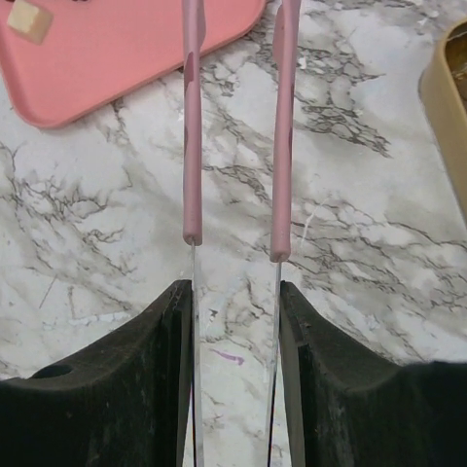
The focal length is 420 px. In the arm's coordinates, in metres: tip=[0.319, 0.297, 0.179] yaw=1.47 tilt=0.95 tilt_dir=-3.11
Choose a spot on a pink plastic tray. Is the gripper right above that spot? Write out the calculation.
Pink plastic tray: pixel (110, 48)
Spot straight below the gripper: (286, 276)
Offset right in the picture: about -0.136 m
Offset up in the picture: about 0.181 m
Picture right, in the arm's axes = (cos(yaw), sin(yaw)) = (cos(1.47), sin(1.47)) = (0.101, 0.995)
Picture up, in the arm's axes = (-sin(yaw), cos(yaw)) = (-0.995, 0.101)
Move = offset right * picture right + offset up * picture up = -0.136 * (0.101, 0.995) + 0.181 * (-0.995, 0.101) = (-0.194, -0.117) m
New position = tip + move = (0.319, 0.297) + (-0.194, -0.117) = (0.125, 0.180) m
Distance to move = sqrt((-0.194)^2 + (-0.117)^2) = 0.227 m
Lined up (within 0.02 m)? 0.227 >= 0.02, so no
